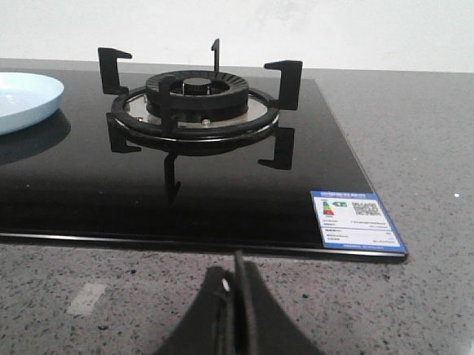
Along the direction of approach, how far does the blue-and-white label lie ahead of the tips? About 0.137 m
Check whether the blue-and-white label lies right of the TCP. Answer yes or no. Yes
